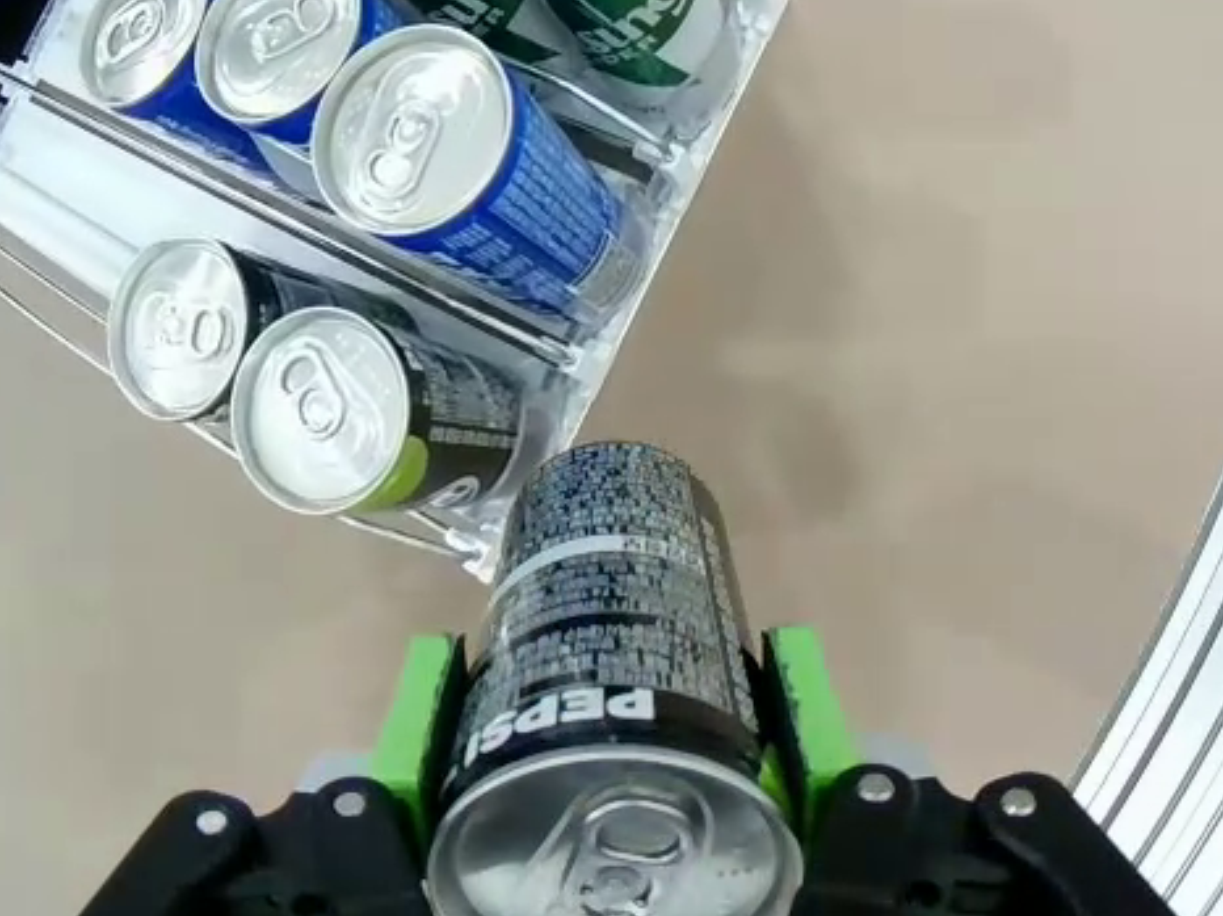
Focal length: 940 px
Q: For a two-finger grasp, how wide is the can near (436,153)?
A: 0.047 meters.
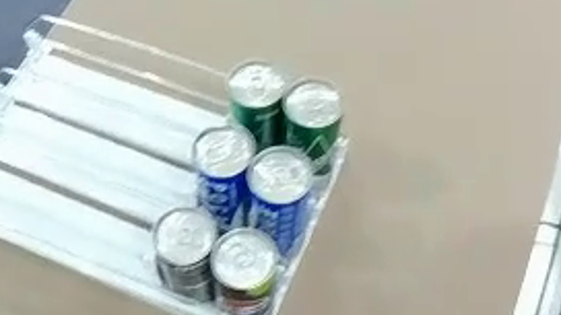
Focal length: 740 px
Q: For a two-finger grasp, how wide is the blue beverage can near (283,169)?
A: 0.047 meters.
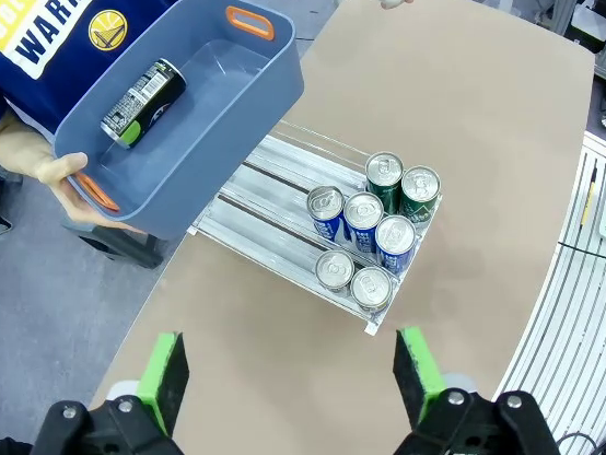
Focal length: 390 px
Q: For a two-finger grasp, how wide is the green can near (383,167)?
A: 0.044 meters.
